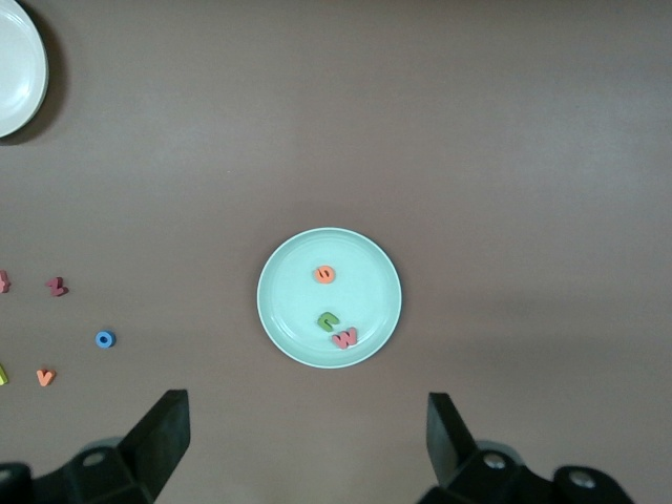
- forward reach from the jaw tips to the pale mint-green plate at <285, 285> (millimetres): 410
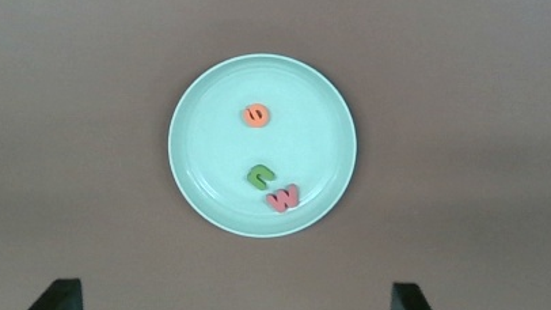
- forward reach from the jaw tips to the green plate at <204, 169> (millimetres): 410
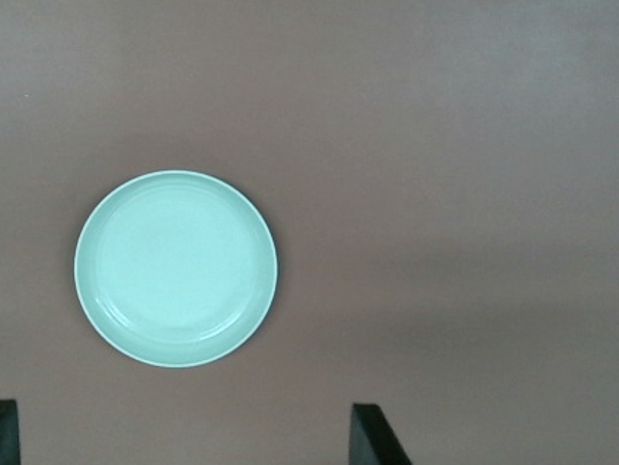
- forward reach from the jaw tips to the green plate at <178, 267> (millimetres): 406
